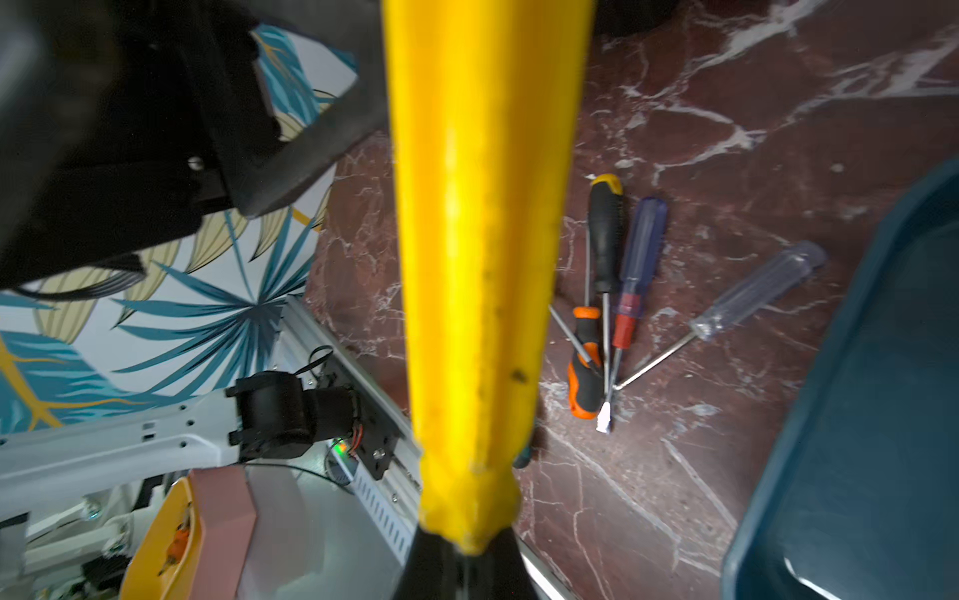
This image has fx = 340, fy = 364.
Input: The screwdriver at (797, 261) sits on which side of the fingers, left or right?
Output: Right
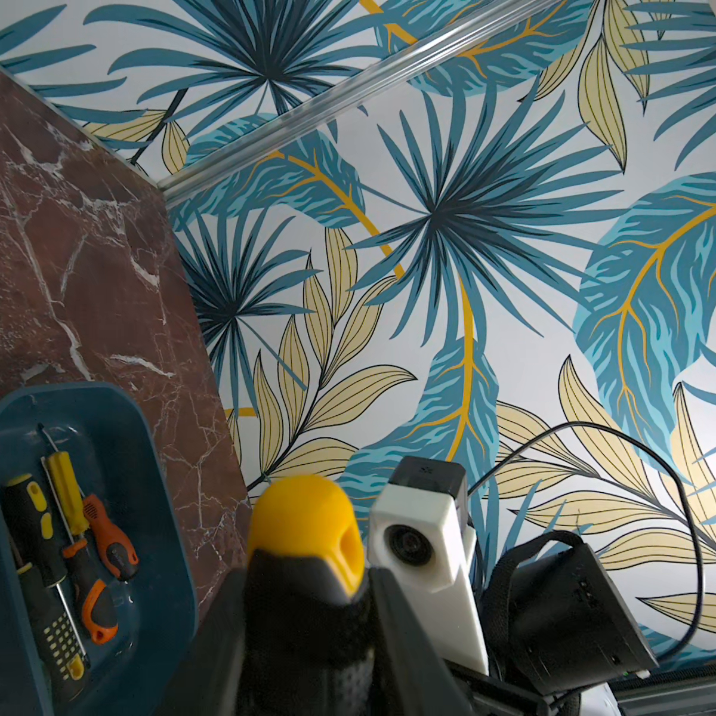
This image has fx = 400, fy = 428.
Input: The teal storage box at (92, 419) sits on which side of the fingers, left or right?
Output: Left
